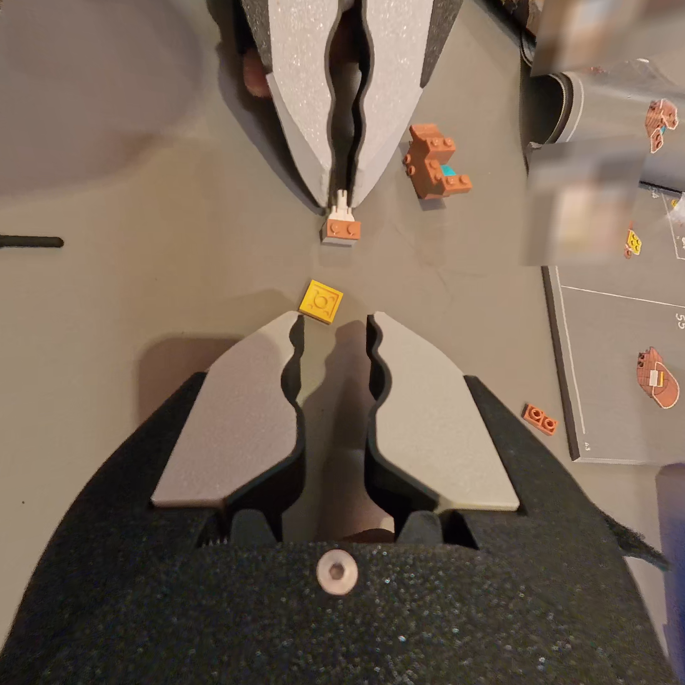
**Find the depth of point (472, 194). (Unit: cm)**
Point (472, 194) sits about 20.3 centimeters away.

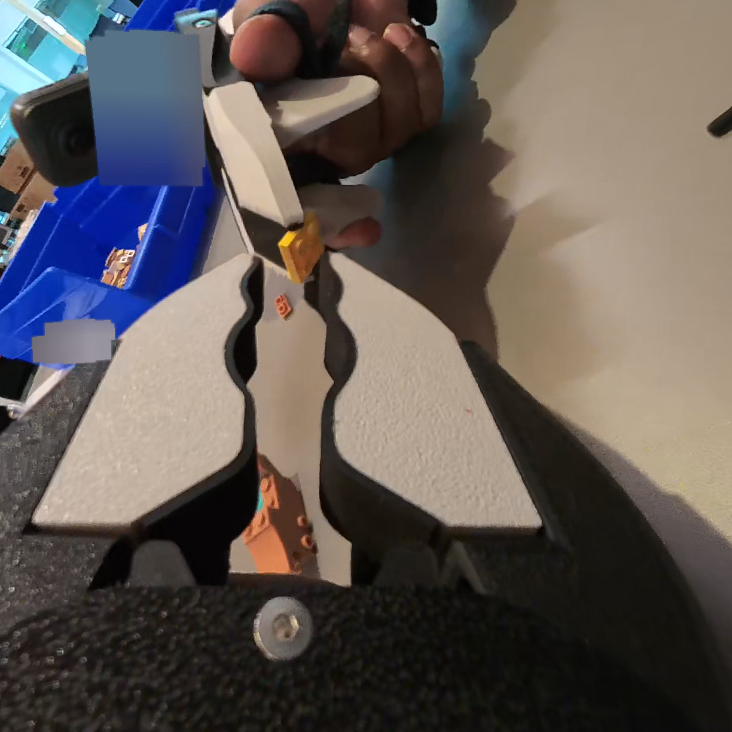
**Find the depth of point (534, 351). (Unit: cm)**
Point (534, 351) sits about 17.1 centimeters away.

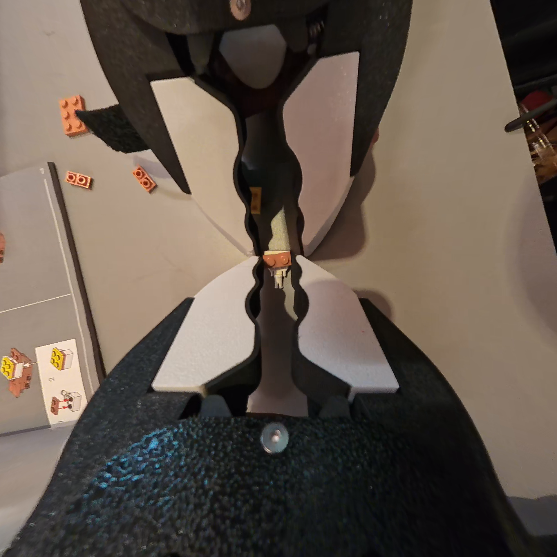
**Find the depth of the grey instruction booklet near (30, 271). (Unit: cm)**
The grey instruction booklet near (30, 271) sits about 16.7 centimeters away.

